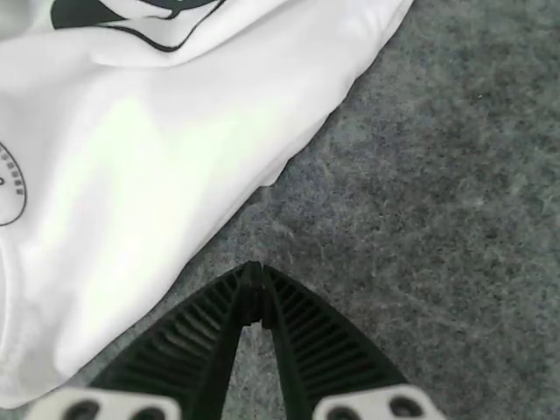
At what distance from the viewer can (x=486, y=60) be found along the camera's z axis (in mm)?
134

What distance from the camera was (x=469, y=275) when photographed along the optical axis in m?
0.127

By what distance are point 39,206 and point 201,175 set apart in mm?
59

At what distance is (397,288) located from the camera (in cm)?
12.8

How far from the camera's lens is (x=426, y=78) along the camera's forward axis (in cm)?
13.5

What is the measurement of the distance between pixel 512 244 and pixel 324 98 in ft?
0.254

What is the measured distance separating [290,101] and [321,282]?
0.203 feet

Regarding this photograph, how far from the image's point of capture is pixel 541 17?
134 mm

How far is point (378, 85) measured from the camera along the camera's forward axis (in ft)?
0.444

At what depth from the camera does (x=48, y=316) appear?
0.135 m

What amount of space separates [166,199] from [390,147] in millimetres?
79

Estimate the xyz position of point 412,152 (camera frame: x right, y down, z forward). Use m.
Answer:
(0.042, -0.019, 0.132)

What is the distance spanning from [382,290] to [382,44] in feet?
0.277

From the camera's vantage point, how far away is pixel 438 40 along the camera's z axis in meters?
0.136

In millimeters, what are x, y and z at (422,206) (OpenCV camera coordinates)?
(44, -1, 130)

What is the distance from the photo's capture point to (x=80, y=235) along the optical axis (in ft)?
0.456

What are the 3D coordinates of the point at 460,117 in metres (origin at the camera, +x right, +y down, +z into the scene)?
(0.058, -0.031, 0.132)

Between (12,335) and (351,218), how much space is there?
4.77 inches
